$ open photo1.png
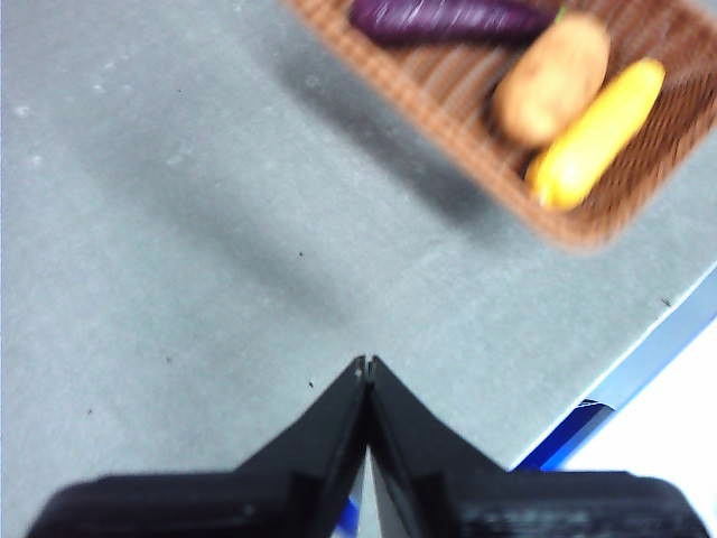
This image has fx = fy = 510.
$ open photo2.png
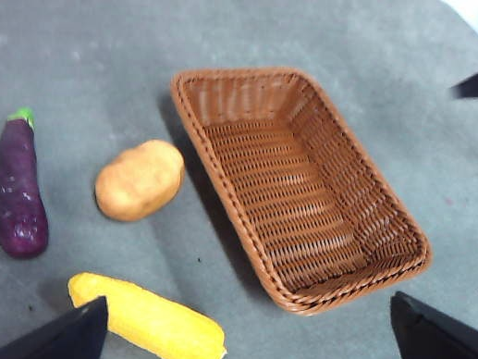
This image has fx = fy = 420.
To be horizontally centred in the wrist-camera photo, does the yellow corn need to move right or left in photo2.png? right
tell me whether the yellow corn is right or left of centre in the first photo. right
